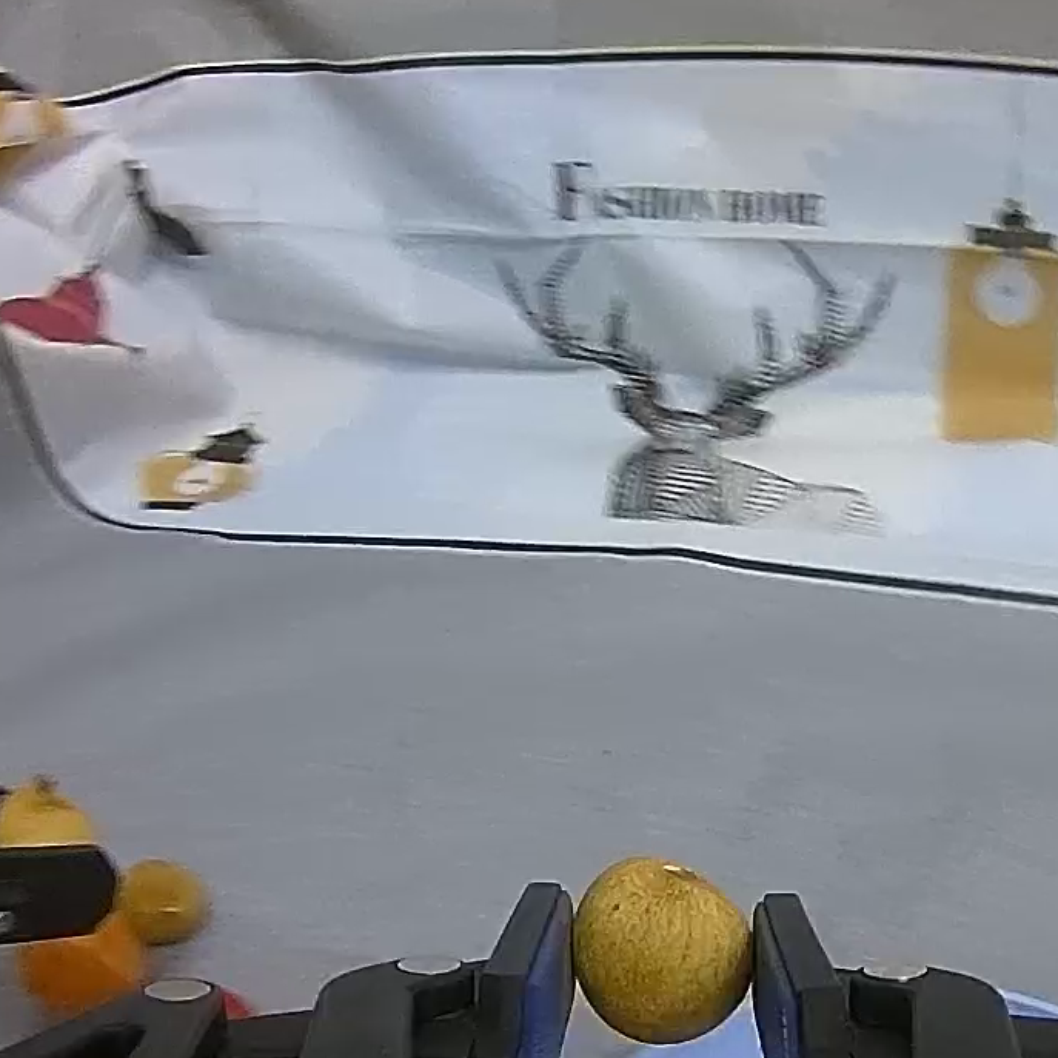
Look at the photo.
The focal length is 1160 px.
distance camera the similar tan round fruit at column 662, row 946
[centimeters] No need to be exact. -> approximately 13 cm
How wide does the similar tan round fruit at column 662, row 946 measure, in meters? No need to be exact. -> approximately 0.02 m
